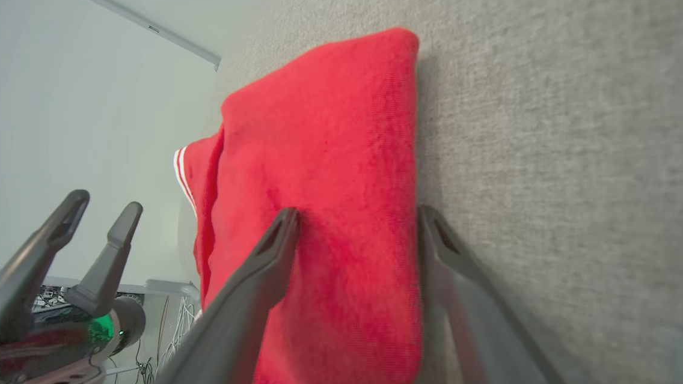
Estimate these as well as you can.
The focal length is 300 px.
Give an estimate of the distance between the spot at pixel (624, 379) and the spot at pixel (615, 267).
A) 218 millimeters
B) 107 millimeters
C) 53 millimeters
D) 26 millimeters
D
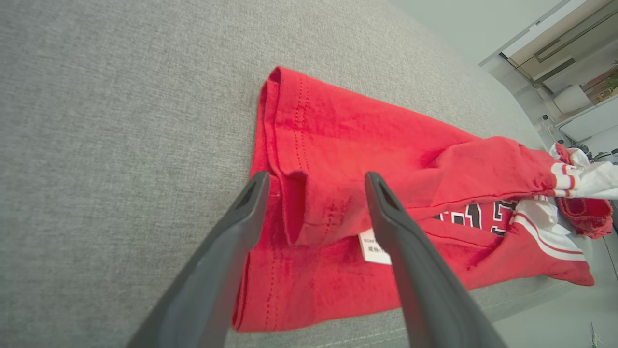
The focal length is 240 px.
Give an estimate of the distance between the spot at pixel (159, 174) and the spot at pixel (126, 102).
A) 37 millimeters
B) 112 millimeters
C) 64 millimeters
A
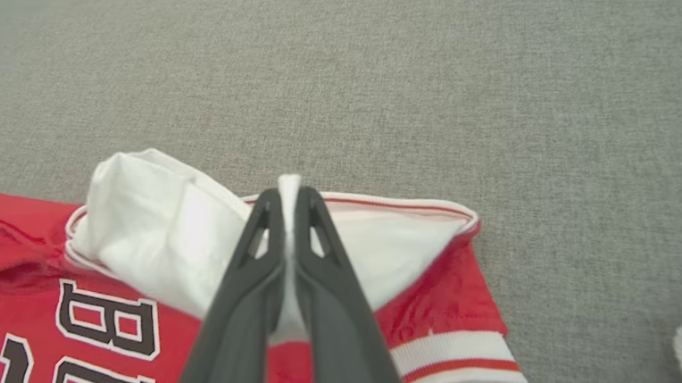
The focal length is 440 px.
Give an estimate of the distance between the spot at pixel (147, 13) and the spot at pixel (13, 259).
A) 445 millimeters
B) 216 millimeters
B
